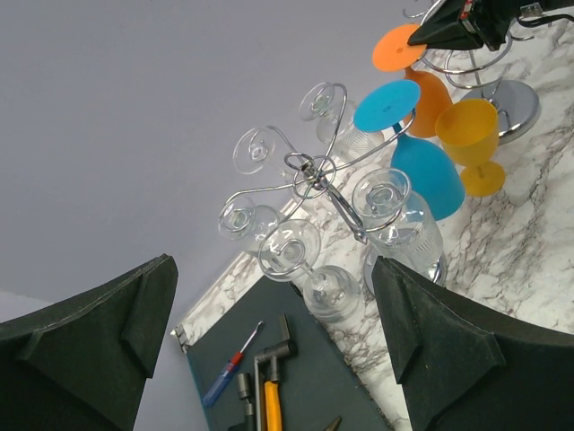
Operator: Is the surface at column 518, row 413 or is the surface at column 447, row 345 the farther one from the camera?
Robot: The surface at column 447, row 345.
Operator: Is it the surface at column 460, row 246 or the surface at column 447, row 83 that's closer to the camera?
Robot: The surface at column 460, row 246.
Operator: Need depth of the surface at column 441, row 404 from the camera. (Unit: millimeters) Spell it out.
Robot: Eighty-seven millimetres.
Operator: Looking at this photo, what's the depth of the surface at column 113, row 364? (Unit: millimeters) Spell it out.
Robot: Ninety-eight millimetres.
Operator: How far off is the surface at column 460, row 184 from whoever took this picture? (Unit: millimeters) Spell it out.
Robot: Four hundred forty-four millimetres.
